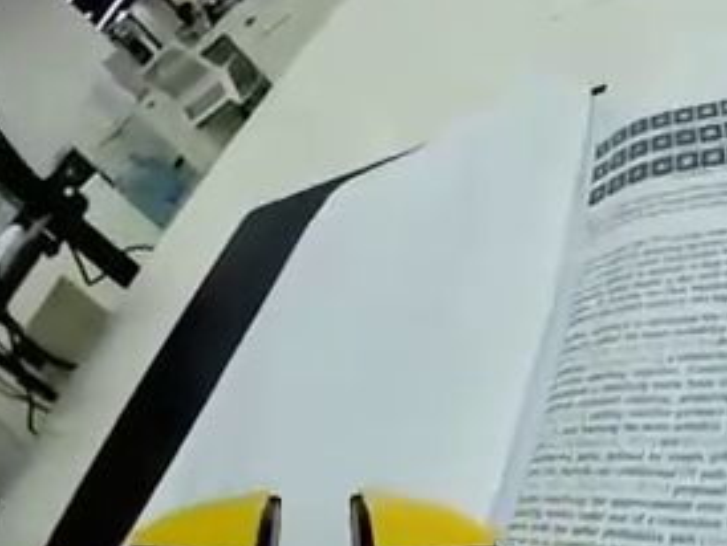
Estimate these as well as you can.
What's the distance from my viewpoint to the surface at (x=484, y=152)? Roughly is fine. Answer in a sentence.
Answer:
The surface at (x=484, y=152) sits about 26 cm away.
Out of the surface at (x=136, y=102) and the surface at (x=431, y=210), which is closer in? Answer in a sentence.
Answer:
It looks like the surface at (x=431, y=210) is nearer.
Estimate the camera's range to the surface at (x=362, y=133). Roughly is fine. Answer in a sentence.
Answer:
I'd estimate 40 cm.
